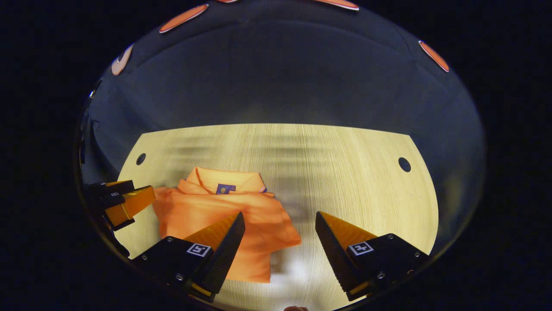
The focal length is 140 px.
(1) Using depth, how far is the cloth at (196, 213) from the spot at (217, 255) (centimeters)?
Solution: 18.1cm.
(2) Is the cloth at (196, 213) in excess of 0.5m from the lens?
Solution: No.
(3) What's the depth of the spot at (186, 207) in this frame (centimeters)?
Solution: 21.2cm.
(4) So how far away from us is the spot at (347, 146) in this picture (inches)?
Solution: 12.6in.
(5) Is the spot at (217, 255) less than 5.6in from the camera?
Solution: Yes.
